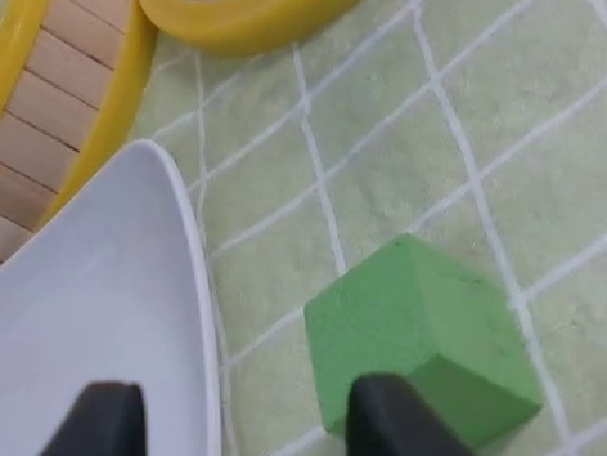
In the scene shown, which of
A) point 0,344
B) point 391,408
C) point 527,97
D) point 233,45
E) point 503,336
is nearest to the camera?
point 391,408

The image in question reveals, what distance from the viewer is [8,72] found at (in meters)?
0.441

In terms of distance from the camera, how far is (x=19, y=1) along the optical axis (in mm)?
448

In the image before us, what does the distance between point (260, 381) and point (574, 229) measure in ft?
0.348

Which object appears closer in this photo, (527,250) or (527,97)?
(527,250)

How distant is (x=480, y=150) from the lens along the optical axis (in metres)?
0.314

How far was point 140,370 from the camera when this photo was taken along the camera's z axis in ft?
1.246

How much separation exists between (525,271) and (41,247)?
0.709ft

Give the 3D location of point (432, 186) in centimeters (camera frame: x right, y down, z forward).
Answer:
(3.5, -1.2, 32.2)

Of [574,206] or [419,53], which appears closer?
[574,206]

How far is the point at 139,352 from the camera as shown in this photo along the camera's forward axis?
38.5cm

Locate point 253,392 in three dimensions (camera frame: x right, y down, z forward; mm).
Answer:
(-14, 47, 340)

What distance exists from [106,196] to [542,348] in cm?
19.1

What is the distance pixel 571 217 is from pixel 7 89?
0.797 feet

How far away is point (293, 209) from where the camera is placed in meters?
0.365

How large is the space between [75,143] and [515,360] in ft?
0.811

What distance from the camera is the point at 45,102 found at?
45.3 centimetres

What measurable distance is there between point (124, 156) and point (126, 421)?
0.304 meters

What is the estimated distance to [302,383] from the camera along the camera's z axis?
1.071ft

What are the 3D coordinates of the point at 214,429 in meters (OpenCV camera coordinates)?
(-0.024, 0.054, 0.315)

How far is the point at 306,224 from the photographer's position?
14.00 inches

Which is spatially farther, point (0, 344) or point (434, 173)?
point (0, 344)

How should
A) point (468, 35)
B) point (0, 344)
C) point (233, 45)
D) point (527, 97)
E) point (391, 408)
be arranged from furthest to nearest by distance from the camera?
1. point (0, 344)
2. point (233, 45)
3. point (468, 35)
4. point (527, 97)
5. point (391, 408)
